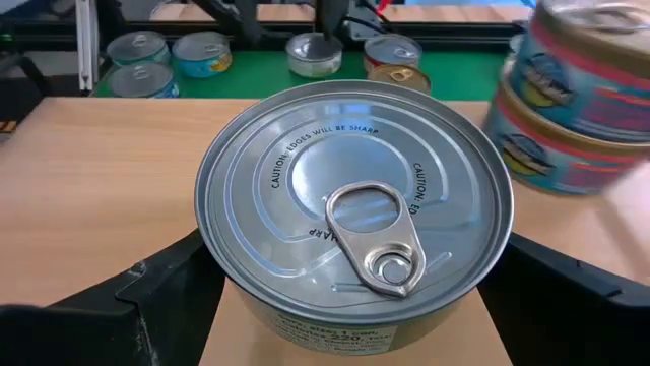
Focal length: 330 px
In a top-to-bottom list of what's in the photo, would the pull-tab at (384, 252) be placed ahead of the gold lid at (402, 75)?
a. no
b. yes
a. no
Is it correct to say that the pull-tab at (384, 252) sits farther from the camera than the gold lid at (402, 75)?
a. no
b. yes
a. no
Does reaching the silver can at (352, 194) with the camera take a longer move than reaching the gold lid at (402, 75)?
a. yes
b. no
b. no
Scanning the gripper right-to-left across the camera view, does it line up with the gold lid at (402, 75) before or after crossing where it is now?
a. after
b. before
b. before
